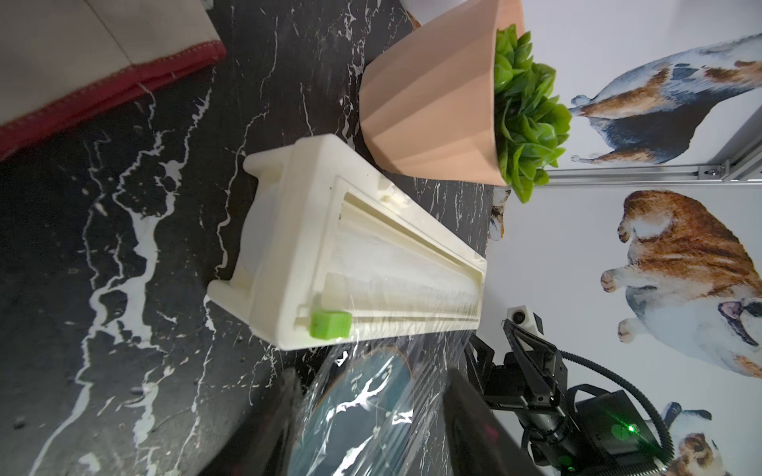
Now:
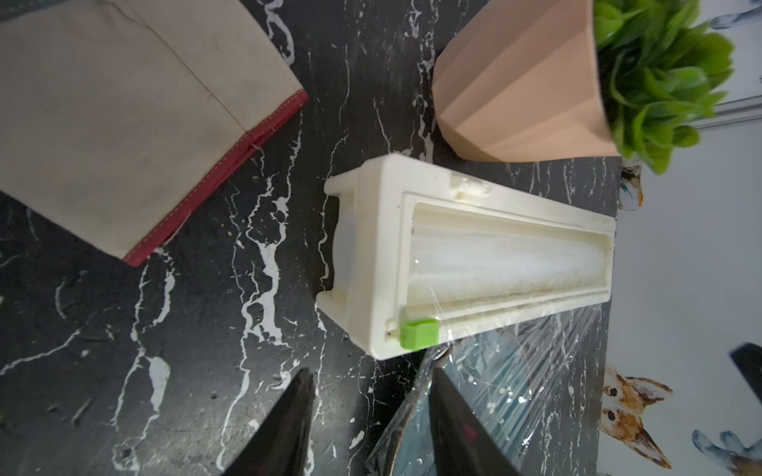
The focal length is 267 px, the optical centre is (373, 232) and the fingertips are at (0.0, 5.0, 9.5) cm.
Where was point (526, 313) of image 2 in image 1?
[420, 326]
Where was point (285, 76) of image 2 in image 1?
[199, 19]
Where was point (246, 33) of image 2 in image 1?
out of view
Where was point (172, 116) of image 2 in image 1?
out of view
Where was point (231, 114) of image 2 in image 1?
[112, 35]
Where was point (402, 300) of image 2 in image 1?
[318, 286]
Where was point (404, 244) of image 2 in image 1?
[330, 228]
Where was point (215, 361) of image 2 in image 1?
[30, 372]
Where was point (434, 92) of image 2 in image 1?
[360, 97]
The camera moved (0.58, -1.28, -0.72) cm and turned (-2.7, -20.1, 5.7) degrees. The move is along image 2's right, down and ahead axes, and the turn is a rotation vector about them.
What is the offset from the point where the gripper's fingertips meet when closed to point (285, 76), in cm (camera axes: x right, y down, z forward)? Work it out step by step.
In image 1: (199, 19)
Lens distortion: small
Corrected for the turn = (199, 19) rotated by (2.7, 20.1, -5.7) degrees = (290, 45)
Shift in y = 45 - 76 = -31 px
Pixels from centre = 45 - 232 = -187 px
Depth = (focal length * move down - pixels from centre * move ahead) / shift = (267 * (-1.28) - (-187) * (-0.72)) / (-31) = (-341.76 - 134.64) / (-31) = -476.4 / (-31) = 15.4 cm
Right of the camera ≈ -5.0 cm
Down from the camera ≈ -8.5 cm
From the fingertips = (right, down, depth) - fingertips = (-5.0, -8.5, 15.4) - (0.0, 5.0, 9.5) = (-5.0, -13.5, 5.9) cm
Would the fingertips close on that exact spot? no
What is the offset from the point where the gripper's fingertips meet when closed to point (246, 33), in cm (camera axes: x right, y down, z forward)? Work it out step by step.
In image 1: out of view, so can't triangulate
Depth by eye ≈ 14.5 cm
Right of the camera ≈ -6.9 cm
Down from the camera ≈ -10.2 cm
From the fingertips = (right, down, depth) - fingertips = (-6.9, -10.2, 14.5) - (0.0, 5.0, 9.5) = (-6.9, -15.2, 5.0) cm
Would the fingertips close on that exact spot? no
